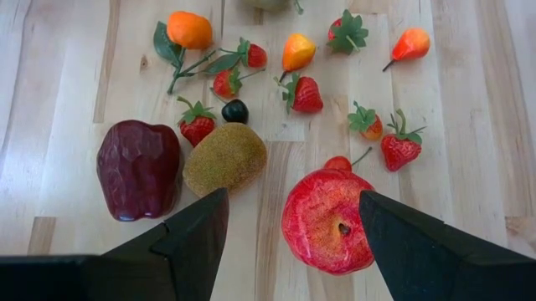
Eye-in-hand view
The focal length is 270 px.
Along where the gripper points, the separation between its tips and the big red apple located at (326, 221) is 0.060 m.
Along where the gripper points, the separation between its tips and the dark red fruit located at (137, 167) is 0.094 m.
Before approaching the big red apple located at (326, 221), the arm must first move 0.027 m to the right and 0.051 m down.
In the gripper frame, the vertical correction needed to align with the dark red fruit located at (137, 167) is 0.026 m down.
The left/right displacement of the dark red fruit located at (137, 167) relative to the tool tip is 0.112 m to the left.
